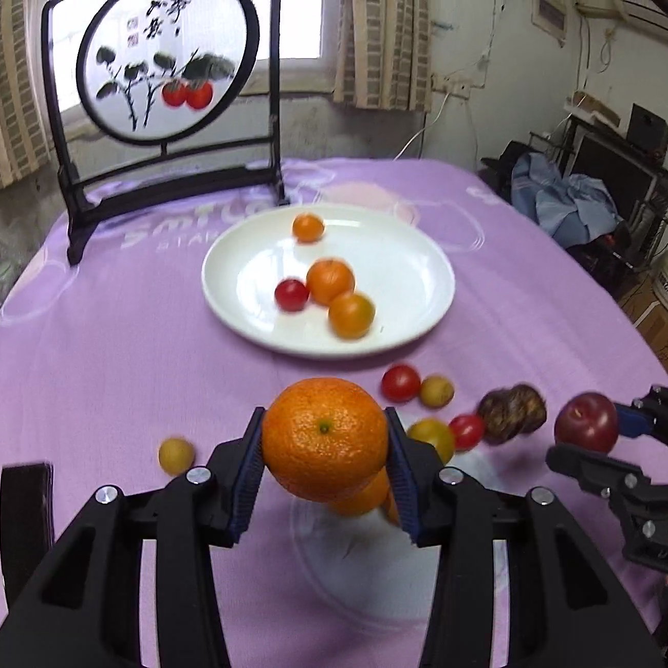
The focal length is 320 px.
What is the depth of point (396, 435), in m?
0.103
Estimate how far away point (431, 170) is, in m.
0.572
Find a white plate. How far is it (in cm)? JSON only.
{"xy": [406, 274], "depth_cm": 34.3}
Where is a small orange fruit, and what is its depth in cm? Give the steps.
Location: (329, 277)
Edges: (310, 291), (348, 267)
Apparent span = sqrt((348 - 310)**2 + (291 - 267)**2) = 45 px
Real span ~ 4.1 cm
Depth = focal length * real span / apparent span = 320 * 4.1 / 45 = 29.2 cm
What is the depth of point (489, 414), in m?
0.211
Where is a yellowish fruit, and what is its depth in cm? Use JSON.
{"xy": [175, 455], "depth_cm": 18.4}
